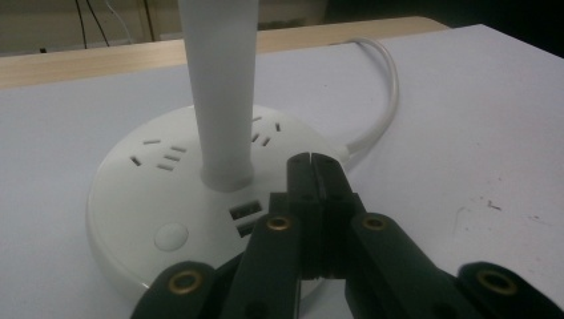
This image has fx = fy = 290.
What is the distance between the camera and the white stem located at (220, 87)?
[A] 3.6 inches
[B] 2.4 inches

[A]

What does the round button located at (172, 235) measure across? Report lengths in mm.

12 millimetres.

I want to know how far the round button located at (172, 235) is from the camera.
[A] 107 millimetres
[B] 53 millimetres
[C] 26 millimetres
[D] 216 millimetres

[A]

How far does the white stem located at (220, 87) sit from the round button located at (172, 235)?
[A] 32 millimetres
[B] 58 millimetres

[B]

